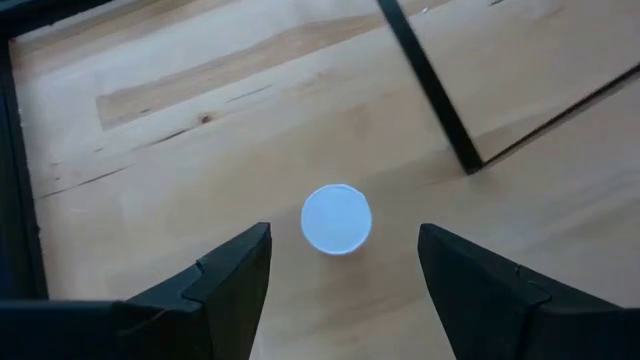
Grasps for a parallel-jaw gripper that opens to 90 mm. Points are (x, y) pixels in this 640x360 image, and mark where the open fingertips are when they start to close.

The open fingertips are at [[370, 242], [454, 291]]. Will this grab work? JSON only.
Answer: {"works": false, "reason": "finger_hits_object"}

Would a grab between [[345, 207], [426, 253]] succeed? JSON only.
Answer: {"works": false, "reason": "finger_hits_object"}

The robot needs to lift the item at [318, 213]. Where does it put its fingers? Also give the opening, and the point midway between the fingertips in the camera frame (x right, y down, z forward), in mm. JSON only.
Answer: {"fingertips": [[285, 231], [387, 219]], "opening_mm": 47, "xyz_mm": [7, 20, 150]}

